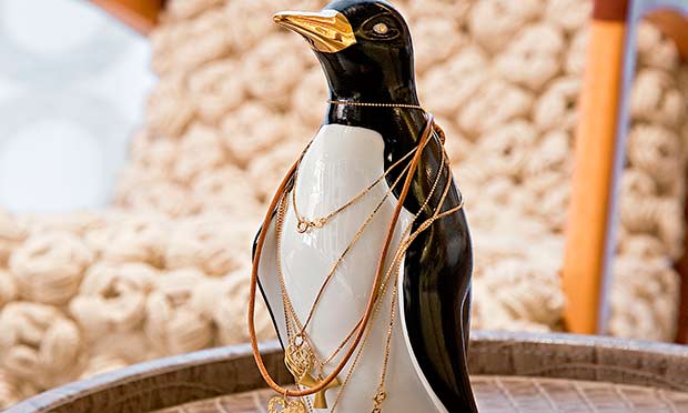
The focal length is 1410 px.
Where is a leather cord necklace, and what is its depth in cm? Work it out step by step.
Position in the image: (373, 289)
Edge pixels: (266, 382), (428, 113)
Size in pixels = sqrt((428 - 266)^2 + (382 - 113)^2) = 314 px
True size: about 19.5 cm
Depth = focal length * true size / size in pixels = 1410 * 19.5 / 314 = 87.6 cm
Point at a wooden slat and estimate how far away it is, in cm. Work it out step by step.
Position in the image: (593, 178)
Edge pixels: (579, 333), (608, 20)
Size in pixels = sqrt((608 - 579)^2 + (333 - 20)^2) = 314 px
True size: about 34.8 cm
Depth = focal length * true size / size in pixels = 1410 * 34.8 / 314 = 156.3 cm
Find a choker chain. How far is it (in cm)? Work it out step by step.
Position in the image: (376, 104)
Edge pixels: (327, 101), (424, 108)
Size in pixels = sqrt((424 - 327)^2 + (108 - 101)^2) = 97 px
True size: about 6.0 cm
Depth = focal length * true size / size in pixels = 1410 * 6.0 / 97 = 87.2 cm
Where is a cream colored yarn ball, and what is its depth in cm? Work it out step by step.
Position in the image: (50, 267)
Edge pixels: (18, 285), (86, 247)
Size in pixels = sqrt((86 - 18)^2 + (285 - 247)^2) = 78 px
True size: about 8.6 cm
Depth = focal length * true size / size in pixels = 1410 * 8.6 / 78 = 155.5 cm
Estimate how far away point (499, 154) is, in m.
2.136
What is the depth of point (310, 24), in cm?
85.5
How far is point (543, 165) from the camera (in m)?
2.073
